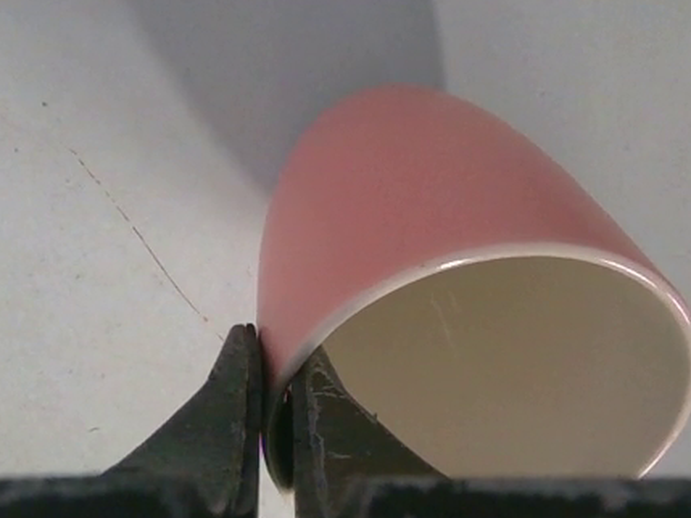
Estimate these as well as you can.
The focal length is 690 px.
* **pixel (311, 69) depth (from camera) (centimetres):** 20.7
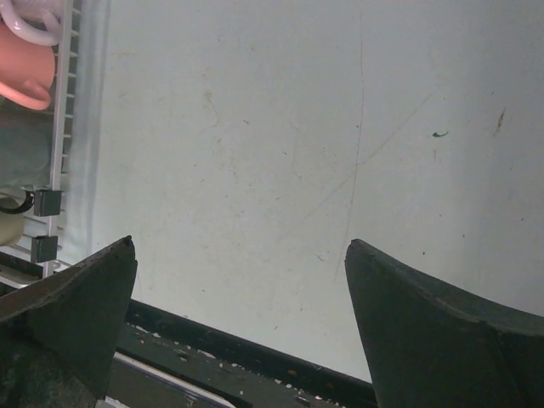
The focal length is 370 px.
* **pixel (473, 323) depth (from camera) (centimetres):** 7.2
